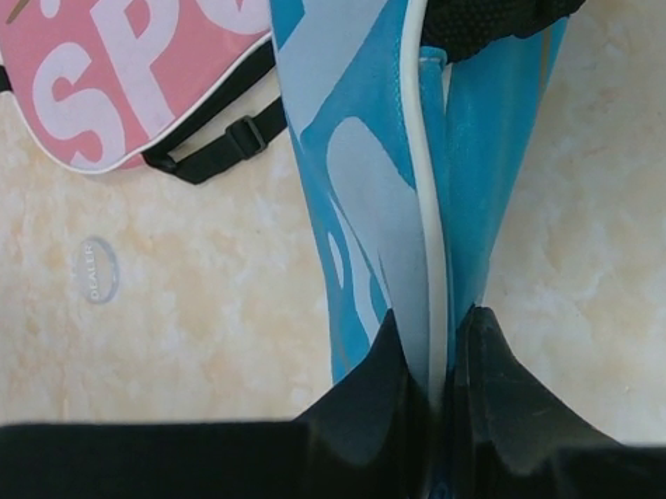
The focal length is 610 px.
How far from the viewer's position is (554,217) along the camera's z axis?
0.920ft

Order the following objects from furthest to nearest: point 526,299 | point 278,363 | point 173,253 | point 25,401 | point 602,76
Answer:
point 25,401, point 173,253, point 278,363, point 526,299, point 602,76

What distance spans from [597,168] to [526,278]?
0.064 meters

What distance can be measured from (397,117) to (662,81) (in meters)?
0.208

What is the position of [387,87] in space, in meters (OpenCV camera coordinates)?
(0.009, -0.026, 0.097)

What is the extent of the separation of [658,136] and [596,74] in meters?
0.041

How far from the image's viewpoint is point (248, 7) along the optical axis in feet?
1.146

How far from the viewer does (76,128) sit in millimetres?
455

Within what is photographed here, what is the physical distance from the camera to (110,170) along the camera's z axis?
44.6cm

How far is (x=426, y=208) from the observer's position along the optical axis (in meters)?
0.094

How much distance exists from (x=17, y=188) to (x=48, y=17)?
0.536 feet

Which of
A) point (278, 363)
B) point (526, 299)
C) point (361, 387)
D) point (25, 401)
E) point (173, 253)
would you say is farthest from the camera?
point (25, 401)

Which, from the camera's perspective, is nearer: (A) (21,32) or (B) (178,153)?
(B) (178,153)

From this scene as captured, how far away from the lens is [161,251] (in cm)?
45.8

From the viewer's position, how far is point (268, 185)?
39.0 cm

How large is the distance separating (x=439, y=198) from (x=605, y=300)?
0.208 metres

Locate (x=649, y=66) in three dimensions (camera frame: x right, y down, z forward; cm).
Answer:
(14.0, -8.2, 24.7)

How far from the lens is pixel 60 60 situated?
0.455 m

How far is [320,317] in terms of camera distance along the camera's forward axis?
1.230 ft

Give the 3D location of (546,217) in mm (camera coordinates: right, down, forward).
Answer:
(104, -15, 283)

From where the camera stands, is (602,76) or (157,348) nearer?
(602,76)

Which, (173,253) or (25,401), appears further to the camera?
(25,401)

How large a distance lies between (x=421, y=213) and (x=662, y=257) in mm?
207
